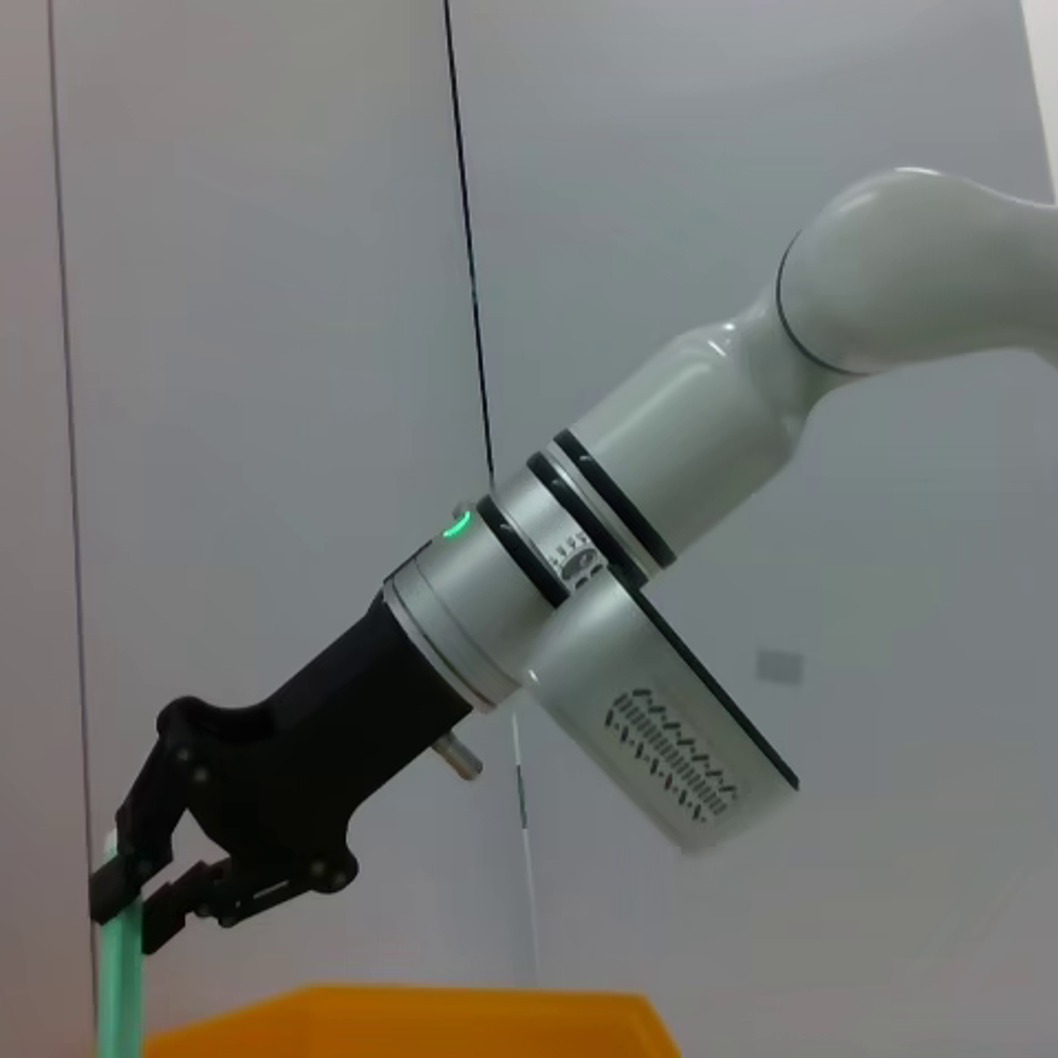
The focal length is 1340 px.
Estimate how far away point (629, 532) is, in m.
0.42
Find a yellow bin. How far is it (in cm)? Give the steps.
Pixel: (316, 1023)
Edges: (201, 1022), (660, 1022)
Apparent size = 660 - 201 = 459 px
Physical size ≈ 19.6 cm
Depth = focal length * physical size / apparent size = 1340 * 19.6 / 459 = 57.2 cm
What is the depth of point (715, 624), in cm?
89.7
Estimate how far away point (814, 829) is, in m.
0.85
